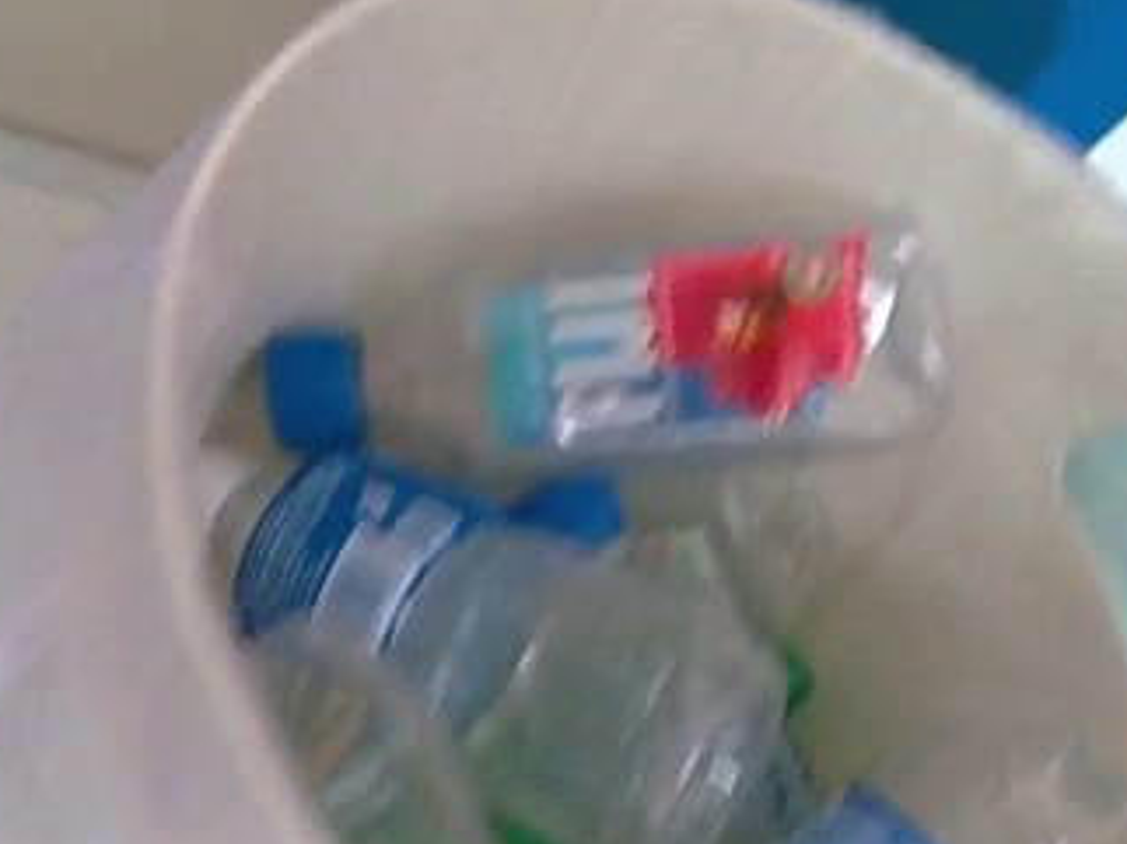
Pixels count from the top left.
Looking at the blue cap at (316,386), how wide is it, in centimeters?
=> 2.3 centimeters
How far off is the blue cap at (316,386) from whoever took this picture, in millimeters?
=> 336 millimeters
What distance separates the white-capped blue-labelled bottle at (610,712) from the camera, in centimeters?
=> 29.7 centimeters
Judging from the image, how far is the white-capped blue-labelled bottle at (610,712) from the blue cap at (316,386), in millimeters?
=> 109 millimeters
